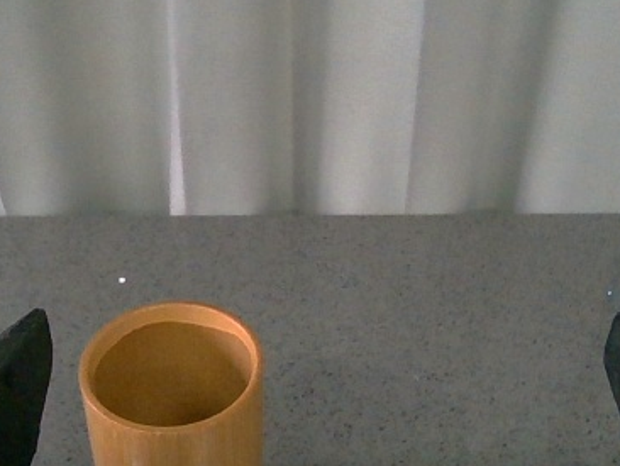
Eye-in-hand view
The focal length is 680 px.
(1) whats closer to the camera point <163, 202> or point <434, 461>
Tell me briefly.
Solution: It's point <434, 461>.
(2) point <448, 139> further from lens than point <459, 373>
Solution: Yes.
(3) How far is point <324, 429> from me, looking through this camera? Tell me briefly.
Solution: 44.7 centimeters, roughly.
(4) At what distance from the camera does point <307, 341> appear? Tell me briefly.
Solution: Approximately 51.3 centimeters.
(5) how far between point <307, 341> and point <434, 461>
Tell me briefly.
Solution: My estimate is 12.8 centimeters.
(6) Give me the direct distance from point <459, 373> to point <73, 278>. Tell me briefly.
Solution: Just about 31.8 centimeters.
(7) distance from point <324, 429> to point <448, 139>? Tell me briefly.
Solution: Estimated: 29.8 centimeters.
